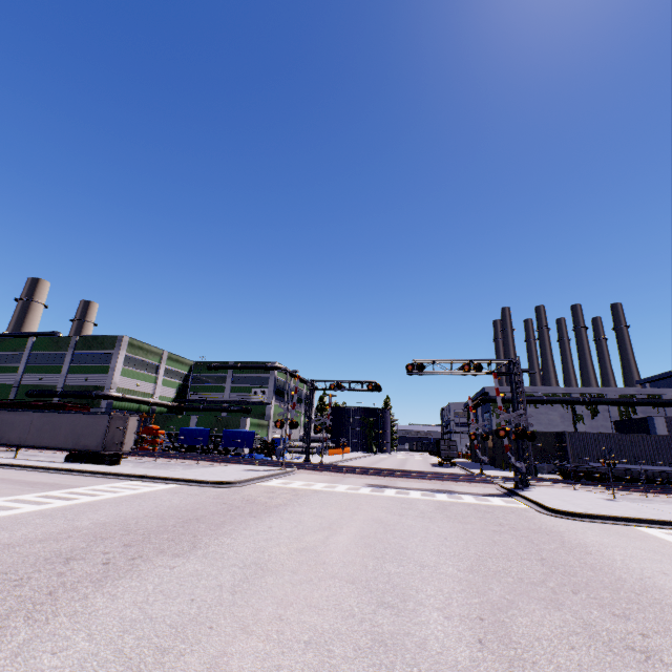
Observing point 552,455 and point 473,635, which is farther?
point 552,455

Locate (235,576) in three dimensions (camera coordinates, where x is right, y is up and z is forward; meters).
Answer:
(-1.94, -4.66, 6.49)

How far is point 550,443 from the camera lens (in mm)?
43531

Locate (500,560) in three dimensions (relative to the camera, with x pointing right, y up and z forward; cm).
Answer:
(406, -554, 830)

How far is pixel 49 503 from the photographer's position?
11.9 meters

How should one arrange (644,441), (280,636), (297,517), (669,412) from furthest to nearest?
(669,412) → (644,441) → (297,517) → (280,636)

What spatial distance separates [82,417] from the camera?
83.1 feet

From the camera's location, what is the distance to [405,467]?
40250mm

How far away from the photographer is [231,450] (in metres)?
46.7

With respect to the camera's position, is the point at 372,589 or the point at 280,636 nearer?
the point at 280,636

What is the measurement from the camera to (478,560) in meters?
8.21

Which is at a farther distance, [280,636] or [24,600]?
[24,600]

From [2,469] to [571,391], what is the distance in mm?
55999

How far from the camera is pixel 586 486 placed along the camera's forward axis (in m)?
24.7

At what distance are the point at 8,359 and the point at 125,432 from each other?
41.7m

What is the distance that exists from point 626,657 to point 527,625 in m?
1.18

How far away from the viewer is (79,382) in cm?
4600

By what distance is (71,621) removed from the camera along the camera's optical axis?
186 inches

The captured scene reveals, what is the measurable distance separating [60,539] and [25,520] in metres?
2.65

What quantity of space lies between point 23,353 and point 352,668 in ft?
215

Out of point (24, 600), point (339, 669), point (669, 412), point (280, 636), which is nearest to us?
point (339, 669)

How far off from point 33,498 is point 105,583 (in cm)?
999

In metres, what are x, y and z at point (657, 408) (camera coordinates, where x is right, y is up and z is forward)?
(40.08, -9.09, 41.84)
